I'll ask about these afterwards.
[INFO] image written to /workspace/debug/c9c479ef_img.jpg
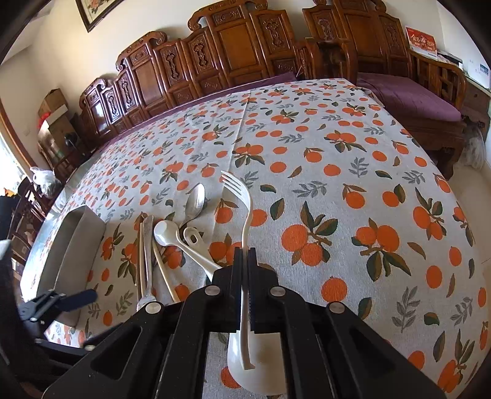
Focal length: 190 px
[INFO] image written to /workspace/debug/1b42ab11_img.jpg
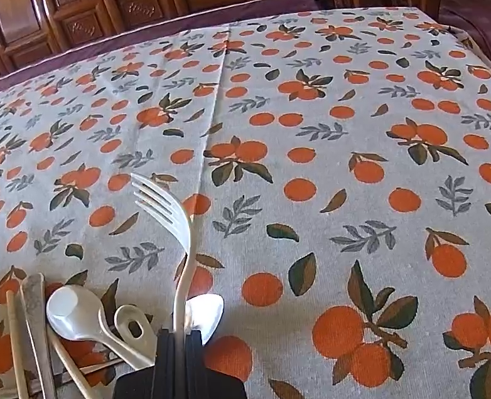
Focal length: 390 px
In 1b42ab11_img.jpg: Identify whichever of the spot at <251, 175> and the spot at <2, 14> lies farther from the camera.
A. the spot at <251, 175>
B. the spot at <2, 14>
B
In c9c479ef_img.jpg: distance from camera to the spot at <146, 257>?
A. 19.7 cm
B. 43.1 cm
A
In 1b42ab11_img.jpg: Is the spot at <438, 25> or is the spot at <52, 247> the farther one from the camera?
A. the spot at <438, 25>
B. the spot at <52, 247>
A
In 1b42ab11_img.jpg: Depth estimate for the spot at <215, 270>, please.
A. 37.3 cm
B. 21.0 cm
B
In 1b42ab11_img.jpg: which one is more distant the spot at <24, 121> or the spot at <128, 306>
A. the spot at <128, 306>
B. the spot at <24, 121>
B
